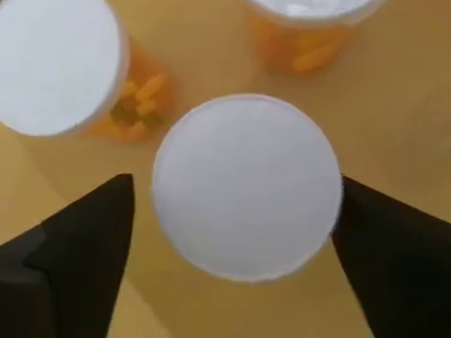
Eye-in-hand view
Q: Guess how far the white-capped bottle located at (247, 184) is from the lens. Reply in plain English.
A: The depth is 92 mm.
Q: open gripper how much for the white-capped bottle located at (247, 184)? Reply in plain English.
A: About 44 mm.
